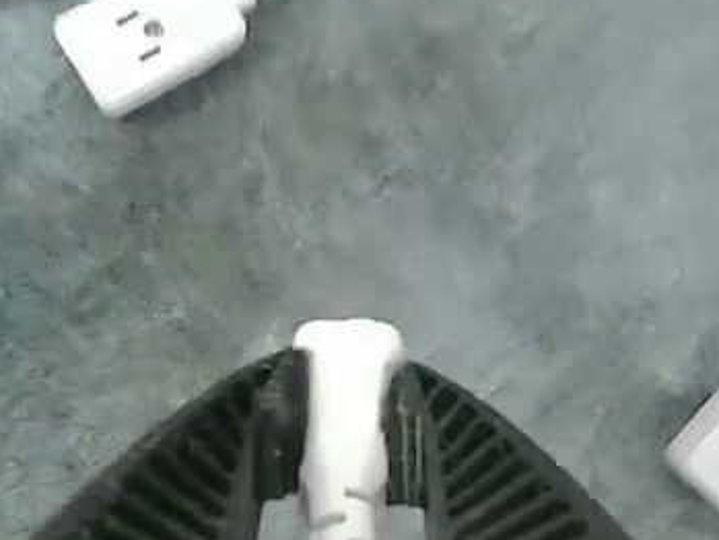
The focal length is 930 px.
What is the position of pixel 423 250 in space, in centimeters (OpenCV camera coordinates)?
(2.0, -0.6, 29.6)

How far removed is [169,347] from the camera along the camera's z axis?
29.0 cm

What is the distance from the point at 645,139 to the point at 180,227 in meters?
0.154

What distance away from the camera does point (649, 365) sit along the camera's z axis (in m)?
0.303

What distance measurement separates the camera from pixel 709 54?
30.7cm

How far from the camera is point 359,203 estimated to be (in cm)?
29.5

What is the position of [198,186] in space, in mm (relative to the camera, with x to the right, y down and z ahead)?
(-50, -26, 290)

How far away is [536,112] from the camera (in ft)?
0.984

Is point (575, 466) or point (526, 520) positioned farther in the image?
point (575, 466)

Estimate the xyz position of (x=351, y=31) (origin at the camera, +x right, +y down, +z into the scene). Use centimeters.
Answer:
(-0.3, -7.6, 29.5)

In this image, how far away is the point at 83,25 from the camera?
10.50 inches

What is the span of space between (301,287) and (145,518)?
0.649 feet

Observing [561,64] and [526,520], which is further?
[561,64]

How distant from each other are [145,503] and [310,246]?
196 millimetres

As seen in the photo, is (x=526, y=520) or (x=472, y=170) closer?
(x=526, y=520)

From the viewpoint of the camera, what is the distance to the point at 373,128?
295 mm

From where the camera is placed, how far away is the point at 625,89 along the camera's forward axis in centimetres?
30.3

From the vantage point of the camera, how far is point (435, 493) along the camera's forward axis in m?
0.104

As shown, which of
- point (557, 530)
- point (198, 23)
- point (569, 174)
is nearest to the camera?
point (557, 530)

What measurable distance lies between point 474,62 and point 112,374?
0.150 metres

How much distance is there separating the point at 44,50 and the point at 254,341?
109 mm

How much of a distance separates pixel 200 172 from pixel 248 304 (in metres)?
0.043

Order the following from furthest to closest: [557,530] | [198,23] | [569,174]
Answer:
1. [569,174]
2. [198,23]
3. [557,530]
